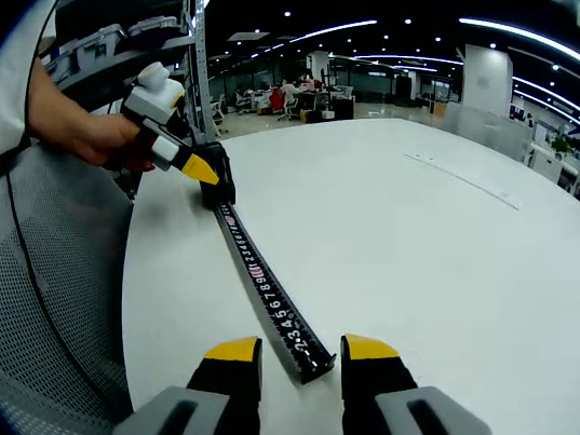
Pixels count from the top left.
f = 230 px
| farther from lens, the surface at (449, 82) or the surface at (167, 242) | The surface at (449, 82). |
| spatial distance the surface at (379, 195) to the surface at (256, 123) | 4678 mm. |
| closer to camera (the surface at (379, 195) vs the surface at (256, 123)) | The surface at (379, 195). |
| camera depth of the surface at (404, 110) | 5009 mm. |
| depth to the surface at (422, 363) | 117 mm. |
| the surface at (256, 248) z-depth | 227 mm. |
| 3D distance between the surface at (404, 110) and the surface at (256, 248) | 6345 mm. |
